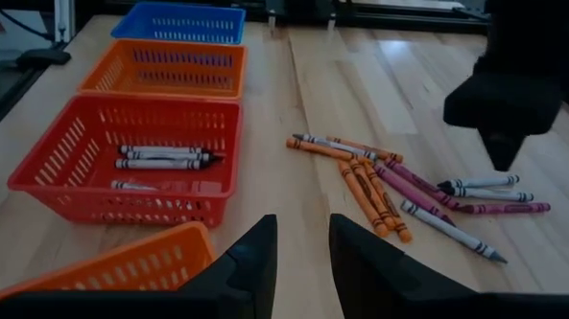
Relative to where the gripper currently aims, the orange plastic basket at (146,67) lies 6 in left and 2 in up.
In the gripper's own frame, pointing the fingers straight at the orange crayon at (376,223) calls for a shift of 3 in right and 3 in down.
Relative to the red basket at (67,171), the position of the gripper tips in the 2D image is lower.
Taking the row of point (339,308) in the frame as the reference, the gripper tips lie above it.
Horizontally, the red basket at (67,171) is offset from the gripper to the left.
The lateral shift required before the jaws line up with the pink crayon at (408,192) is 5 in right.
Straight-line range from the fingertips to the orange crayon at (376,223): 7 in.
